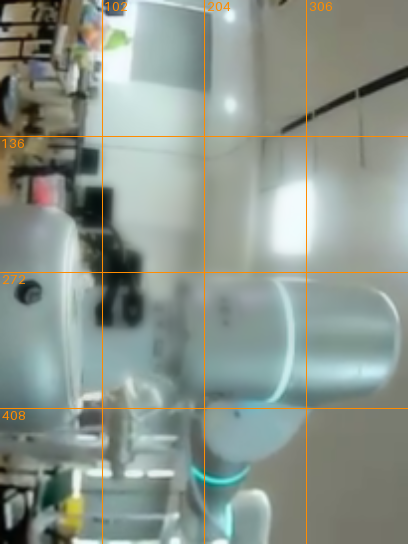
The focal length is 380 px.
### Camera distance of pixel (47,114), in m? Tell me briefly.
It's 3.10 m away.

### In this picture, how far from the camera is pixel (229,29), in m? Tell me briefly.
That's 4.32 m.

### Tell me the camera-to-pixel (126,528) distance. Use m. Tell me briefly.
It's 3.95 m away.

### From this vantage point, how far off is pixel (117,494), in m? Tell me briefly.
About 4.09 m from the camera.

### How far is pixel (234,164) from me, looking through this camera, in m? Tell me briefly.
The camera is 4.32 m from pixel (234,164).

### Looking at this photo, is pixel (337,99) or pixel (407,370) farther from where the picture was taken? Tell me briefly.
Pixel (337,99), by depth.

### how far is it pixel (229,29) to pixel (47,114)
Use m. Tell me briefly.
I'd say 2.80 m.

